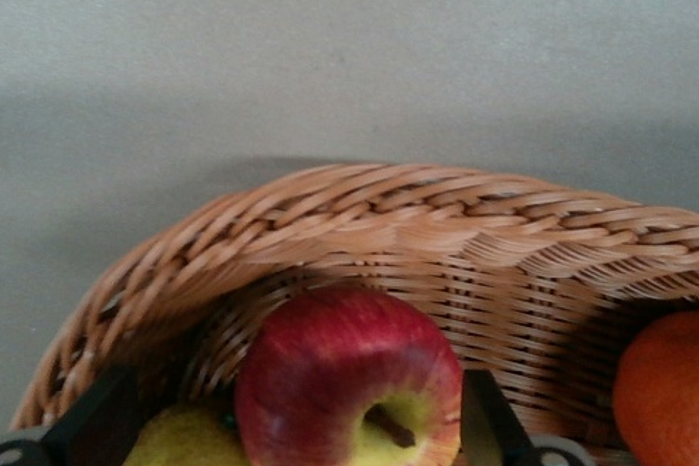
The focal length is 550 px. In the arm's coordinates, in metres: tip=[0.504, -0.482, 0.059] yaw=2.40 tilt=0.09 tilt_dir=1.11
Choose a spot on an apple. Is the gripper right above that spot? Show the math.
Apple: pixel (350, 377)
Going straight down, the gripper lands at: (300, 400)
Error right in the picture ~ 0.015 m
Error up in the picture ~ 0.011 m
Picture right, in the arm's axes = (cos(yaw), sin(yaw)) = (cos(2.40), sin(2.40)) = (-0.737, 0.675)
Picture up, in the arm's axes = (-sin(yaw), cos(yaw)) = (-0.675, -0.737)
Move = error right * picture right + error up * picture up = 0.015 * (-0.737, 0.675) + 0.011 * (-0.675, -0.737) = (-0.018, 0.002) m
New position = tip + move = (0.504, -0.482) + (-0.018, 0.002) = (0.486, -0.480) m
Distance to move = sqrt((-0.018)**2 + 0.002**2) = 0.018 m
Lined up (within 0.02 m)? 0.018 < 0.02, so yes
